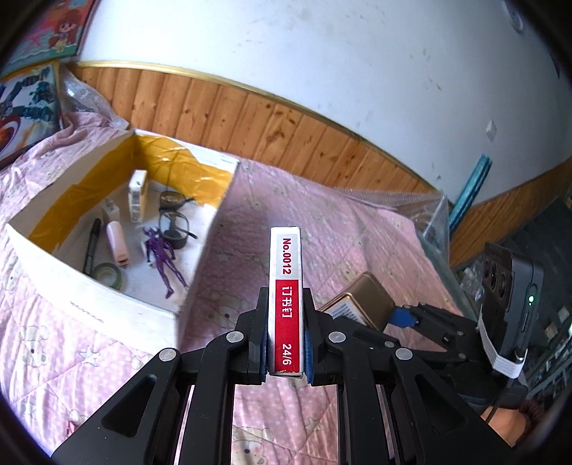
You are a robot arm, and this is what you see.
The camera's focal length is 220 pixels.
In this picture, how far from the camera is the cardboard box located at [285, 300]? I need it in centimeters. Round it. roughly 9 centimeters
